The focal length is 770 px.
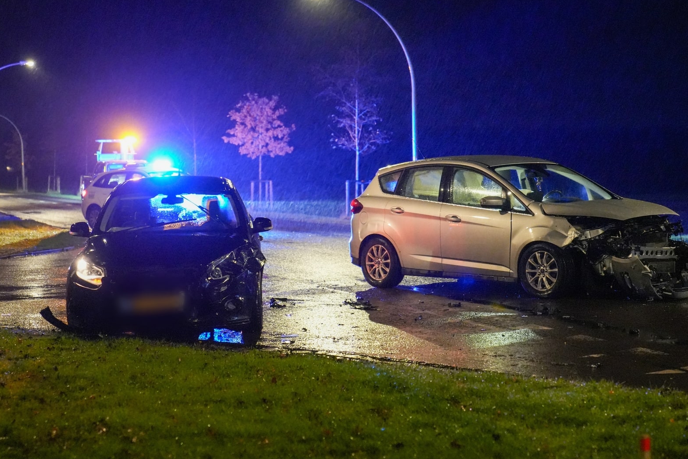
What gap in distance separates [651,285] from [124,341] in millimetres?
6043

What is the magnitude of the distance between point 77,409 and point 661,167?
5279 centimetres

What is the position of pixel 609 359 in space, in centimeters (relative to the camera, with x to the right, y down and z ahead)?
(235, 115, 692)

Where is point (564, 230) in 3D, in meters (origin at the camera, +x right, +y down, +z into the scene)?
(2.68, 0.01, 9.44)

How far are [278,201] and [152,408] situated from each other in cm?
3860

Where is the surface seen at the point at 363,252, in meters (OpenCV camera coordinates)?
(0.28, 0.34, 11.53)

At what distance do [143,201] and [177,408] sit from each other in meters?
4.32

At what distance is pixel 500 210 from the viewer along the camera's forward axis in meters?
10.0

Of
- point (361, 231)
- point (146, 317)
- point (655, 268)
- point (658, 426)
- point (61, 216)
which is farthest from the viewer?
point (61, 216)

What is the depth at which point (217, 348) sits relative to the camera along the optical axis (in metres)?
7.18

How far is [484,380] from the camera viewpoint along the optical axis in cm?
582

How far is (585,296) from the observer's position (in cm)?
999

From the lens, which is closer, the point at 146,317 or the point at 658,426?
the point at 658,426

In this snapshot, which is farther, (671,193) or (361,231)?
(671,193)

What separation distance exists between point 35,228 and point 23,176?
4593 centimetres

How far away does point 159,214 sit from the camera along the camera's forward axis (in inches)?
348

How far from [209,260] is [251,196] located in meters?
35.5

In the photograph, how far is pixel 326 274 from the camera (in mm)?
12870

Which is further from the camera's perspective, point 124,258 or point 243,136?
point 243,136

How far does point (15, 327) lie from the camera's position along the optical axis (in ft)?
27.1

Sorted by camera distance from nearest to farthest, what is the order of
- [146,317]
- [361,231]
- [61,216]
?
[146,317], [361,231], [61,216]

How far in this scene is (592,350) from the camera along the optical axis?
7.26m

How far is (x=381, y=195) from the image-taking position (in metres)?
11.4
